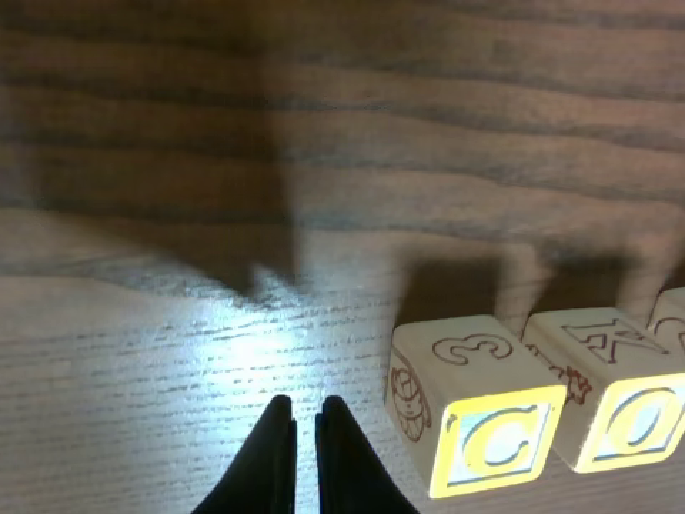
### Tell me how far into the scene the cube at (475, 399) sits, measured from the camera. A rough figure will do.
The depth is 10cm.

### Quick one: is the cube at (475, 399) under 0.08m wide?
yes

